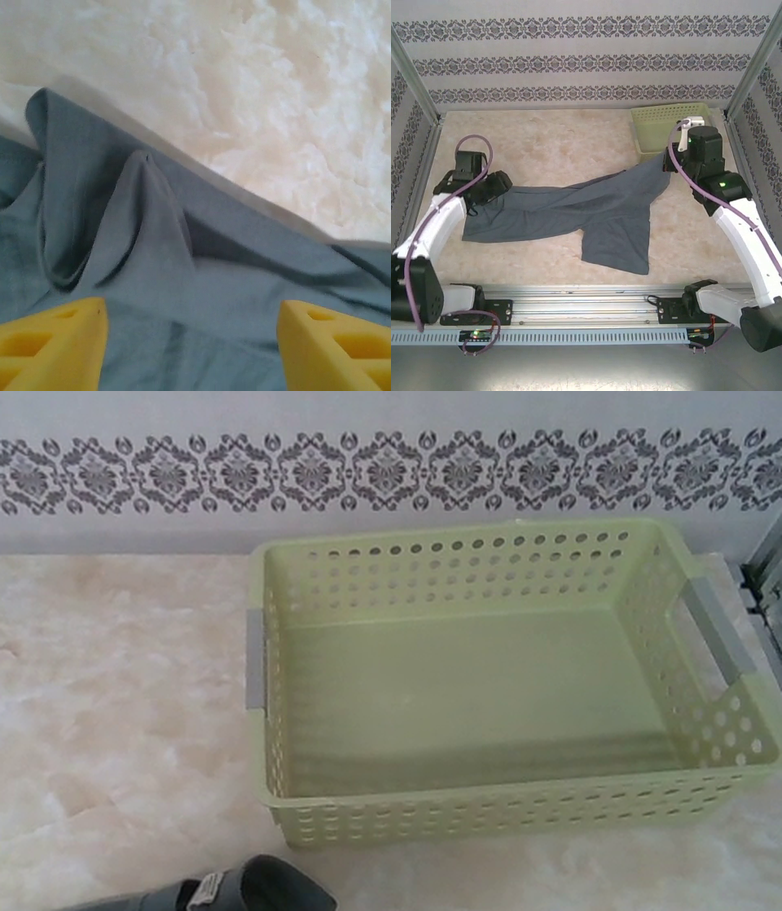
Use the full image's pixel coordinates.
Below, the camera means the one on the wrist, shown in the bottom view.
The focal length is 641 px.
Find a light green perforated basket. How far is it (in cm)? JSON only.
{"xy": [511, 807], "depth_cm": 35.8}
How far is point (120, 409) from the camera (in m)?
0.478
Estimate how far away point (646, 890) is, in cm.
38.2
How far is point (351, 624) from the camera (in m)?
0.509
